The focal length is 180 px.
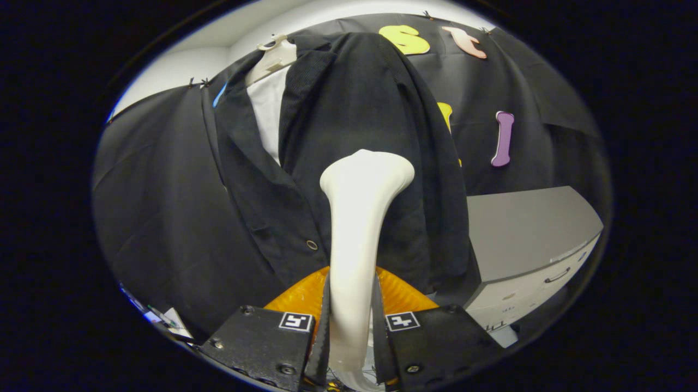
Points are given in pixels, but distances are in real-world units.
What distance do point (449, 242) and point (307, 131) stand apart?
0.959 feet

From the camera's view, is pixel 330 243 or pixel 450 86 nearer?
pixel 330 243

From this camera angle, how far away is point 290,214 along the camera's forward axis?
0.26m

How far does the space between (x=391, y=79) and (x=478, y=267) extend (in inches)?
13.42

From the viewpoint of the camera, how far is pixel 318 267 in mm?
279

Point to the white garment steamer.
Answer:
(360,218)

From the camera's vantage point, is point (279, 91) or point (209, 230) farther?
point (209, 230)

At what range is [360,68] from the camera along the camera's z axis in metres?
0.17

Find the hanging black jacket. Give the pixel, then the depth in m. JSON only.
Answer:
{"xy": [338, 109], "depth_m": 0.196}

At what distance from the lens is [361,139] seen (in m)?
0.20

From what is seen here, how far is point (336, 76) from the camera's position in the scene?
178 millimetres

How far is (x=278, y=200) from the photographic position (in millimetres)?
261

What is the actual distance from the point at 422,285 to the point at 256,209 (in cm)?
33.3

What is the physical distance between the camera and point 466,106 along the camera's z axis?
466 millimetres

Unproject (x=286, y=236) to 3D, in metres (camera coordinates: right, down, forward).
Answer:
(-0.115, 0.075, 0.280)

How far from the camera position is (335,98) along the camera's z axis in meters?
0.19

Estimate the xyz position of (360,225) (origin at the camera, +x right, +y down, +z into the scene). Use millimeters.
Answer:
(5, 23, 124)

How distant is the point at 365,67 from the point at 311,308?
0.951 feet
